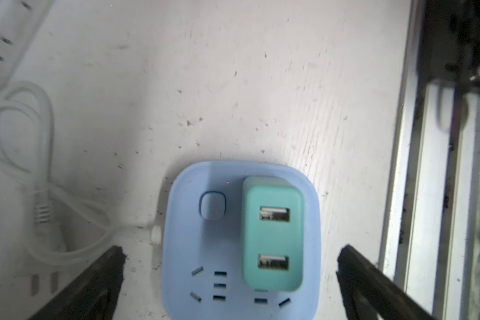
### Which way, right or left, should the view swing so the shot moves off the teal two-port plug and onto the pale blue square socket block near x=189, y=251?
Left.

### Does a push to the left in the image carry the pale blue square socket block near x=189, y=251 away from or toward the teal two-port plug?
Away from.

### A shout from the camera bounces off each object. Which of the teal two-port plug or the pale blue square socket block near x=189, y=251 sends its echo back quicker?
The teal two-port plug.

